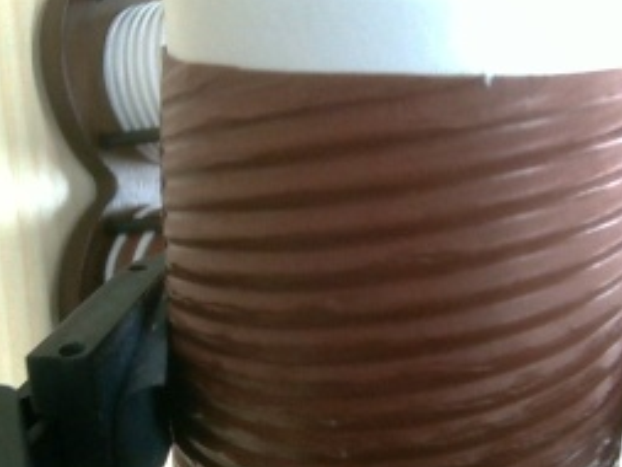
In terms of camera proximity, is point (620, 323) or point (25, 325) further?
point (25, 325)

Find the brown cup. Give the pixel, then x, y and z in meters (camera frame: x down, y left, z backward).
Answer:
(421, 281), at (0.005, -0.012, -0.055)

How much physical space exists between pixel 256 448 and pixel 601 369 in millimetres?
43

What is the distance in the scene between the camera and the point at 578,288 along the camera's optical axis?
5.9cm

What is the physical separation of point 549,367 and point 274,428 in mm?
33

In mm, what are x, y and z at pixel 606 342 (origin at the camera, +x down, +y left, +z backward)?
(13, -36, -63)

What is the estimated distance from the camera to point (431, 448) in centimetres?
5.9

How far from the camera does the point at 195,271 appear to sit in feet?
0.217

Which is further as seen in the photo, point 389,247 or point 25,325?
point 25,325

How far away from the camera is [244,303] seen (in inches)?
2.44

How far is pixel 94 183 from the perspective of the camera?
245 millimetres

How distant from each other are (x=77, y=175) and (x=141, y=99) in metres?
0.043

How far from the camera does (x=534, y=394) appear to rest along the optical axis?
0.060m

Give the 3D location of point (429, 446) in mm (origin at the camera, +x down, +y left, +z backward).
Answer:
(24, -13, -59)

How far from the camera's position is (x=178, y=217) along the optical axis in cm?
6.7

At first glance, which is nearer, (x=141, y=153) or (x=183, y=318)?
(x=183, y=318)

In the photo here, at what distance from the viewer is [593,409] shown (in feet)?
0.211
